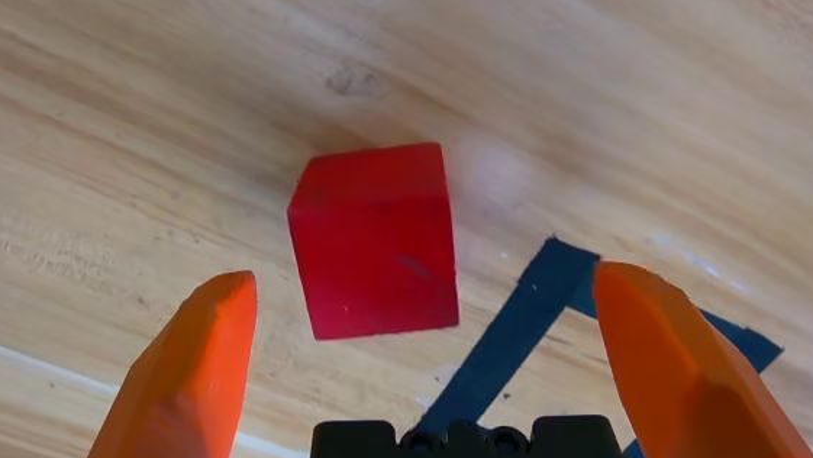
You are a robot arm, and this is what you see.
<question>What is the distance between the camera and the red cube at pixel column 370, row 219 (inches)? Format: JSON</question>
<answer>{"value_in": 5}</answer>
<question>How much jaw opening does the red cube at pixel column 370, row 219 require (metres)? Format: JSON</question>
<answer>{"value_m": 0.04}</answer>
